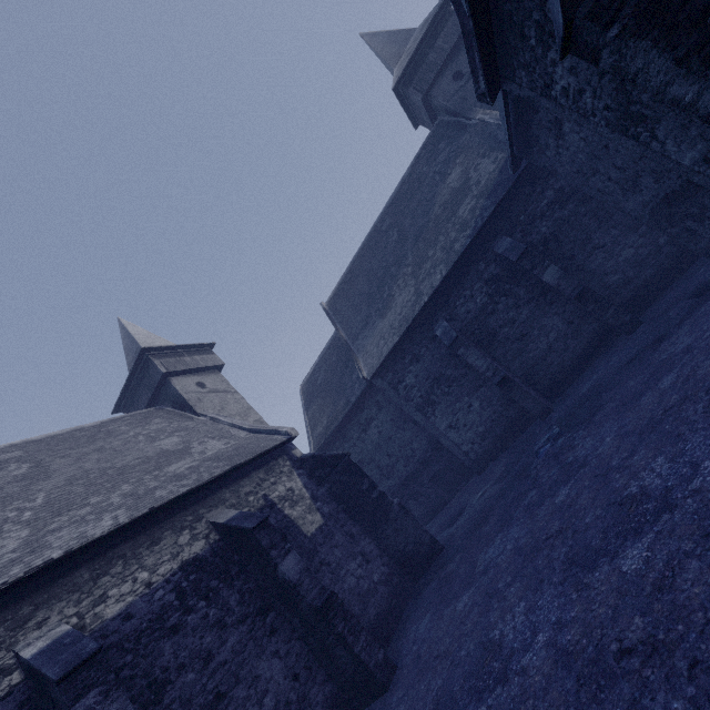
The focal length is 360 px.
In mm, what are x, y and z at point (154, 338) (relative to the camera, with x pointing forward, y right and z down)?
(20016, -11290, -907)

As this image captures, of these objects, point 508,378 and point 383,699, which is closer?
point 383,699

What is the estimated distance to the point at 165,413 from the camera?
54.1 ft

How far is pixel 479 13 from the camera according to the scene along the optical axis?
608 centimetres

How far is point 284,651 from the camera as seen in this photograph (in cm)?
855

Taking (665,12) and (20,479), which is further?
(20,479)

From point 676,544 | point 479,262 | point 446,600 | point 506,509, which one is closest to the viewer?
point 676,544

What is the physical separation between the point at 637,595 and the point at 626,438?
3936 millimetres

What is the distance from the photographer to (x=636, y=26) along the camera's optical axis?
3713mm

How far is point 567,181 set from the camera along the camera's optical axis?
12922 mm

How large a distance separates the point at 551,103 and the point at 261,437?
44.8 feet

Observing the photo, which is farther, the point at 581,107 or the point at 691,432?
the point at 581,107

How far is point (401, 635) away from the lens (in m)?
9.93

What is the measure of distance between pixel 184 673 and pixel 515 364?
1460 cm

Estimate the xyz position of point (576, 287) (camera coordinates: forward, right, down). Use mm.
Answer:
(13211, 8236, -2498)

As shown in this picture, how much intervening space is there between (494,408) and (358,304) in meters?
9.43

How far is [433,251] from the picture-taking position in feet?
56.6

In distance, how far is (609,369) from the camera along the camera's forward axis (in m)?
11.7

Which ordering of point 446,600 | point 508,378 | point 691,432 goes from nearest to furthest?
point 691,432 < point 446,600 < point 508,378

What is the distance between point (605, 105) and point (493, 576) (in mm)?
9752

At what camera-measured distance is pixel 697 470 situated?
16.0 ft

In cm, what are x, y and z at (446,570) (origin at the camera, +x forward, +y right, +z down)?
(1070, 276, 650)

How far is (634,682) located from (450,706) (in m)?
3.45
